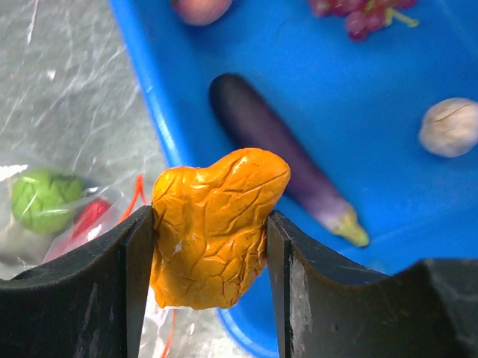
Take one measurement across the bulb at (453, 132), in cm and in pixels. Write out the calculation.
Real size ≈ 4.9 cm
Edge pixels: (453, 98), (453, 156)
Size in pixels = 156 - 98 = 58 px
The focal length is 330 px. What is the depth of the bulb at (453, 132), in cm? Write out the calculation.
Depth = focal length × real size / size in pixels = 330 × 4.9 / 58 = 27.9 cm
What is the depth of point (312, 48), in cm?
33.3
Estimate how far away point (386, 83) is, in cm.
31.0
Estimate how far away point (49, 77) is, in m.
0.41
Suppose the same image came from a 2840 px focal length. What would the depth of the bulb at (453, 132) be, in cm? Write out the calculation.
Depth = focal length × real size / size in pixels = 2840 × 4.9 / 58 = 239.9 cm
